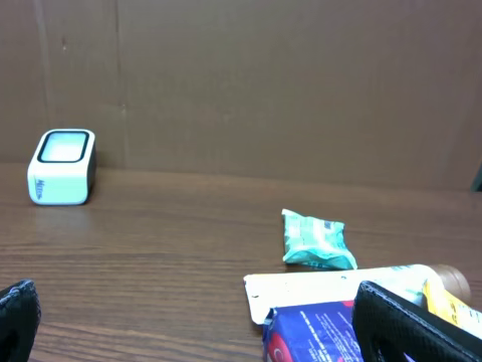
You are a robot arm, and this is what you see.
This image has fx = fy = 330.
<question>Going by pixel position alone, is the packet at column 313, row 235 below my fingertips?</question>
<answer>no</answer>
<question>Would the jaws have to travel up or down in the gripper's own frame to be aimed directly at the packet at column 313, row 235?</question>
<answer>down</answer>
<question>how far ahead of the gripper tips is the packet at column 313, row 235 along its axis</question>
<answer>27.9 centimeters</answer>
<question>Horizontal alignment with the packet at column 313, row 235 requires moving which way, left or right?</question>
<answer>right</answer>
